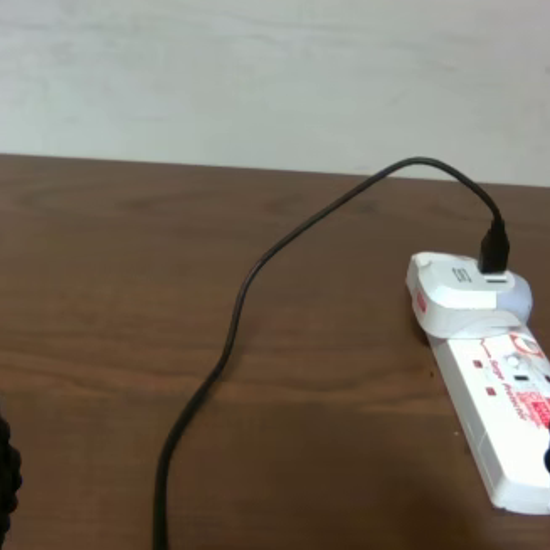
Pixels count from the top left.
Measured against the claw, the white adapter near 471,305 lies right.
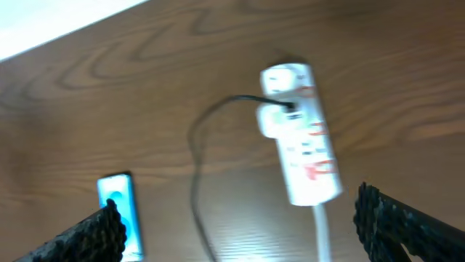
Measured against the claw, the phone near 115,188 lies left.
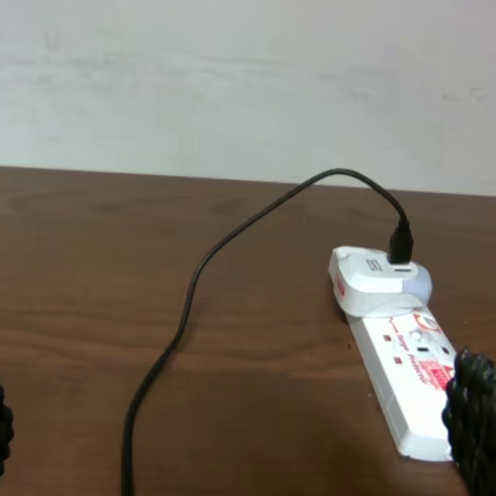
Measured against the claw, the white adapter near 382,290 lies right.
